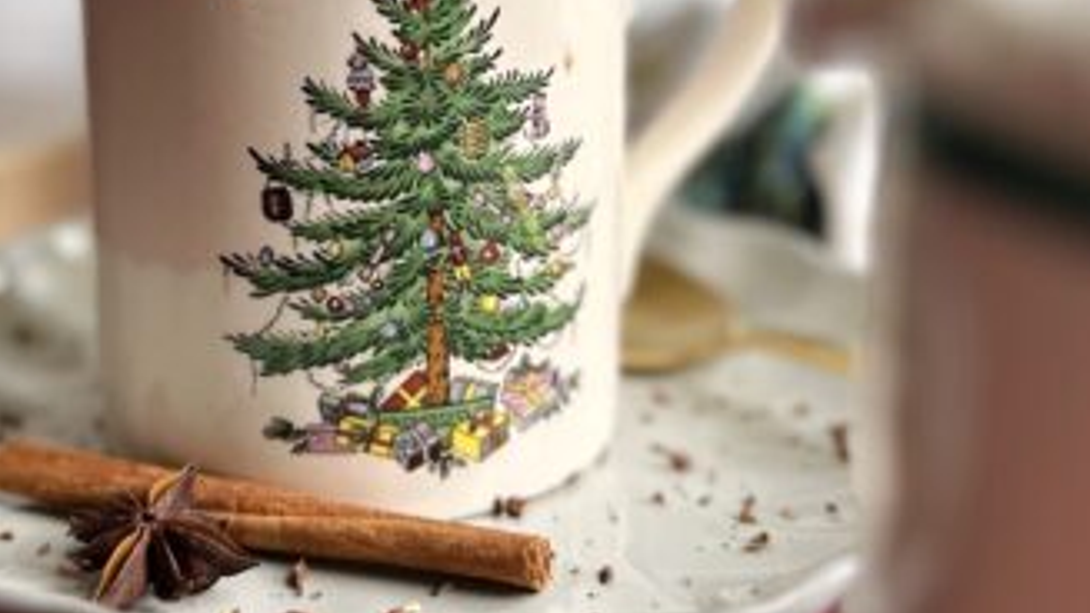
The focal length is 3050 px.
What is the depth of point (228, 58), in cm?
41.8
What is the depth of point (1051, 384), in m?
0.278
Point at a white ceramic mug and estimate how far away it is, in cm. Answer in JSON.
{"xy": [385, 144], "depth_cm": 41.7}
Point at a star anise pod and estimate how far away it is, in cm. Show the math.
Position in the image: (151, 544)
Opposite edges: (75, 544), (255, 561)
Size in the image = sqrt((255 - 75)**2 + (561 - 544)**2) = 181 px
True size ~ 2.4 cm
Distance = focal length * true size / size in the image = 3050 * 2.4 / 181 = 40.4 cm
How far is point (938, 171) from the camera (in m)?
0.284
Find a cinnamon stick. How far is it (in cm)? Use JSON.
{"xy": [278, 514], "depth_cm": 41.6}
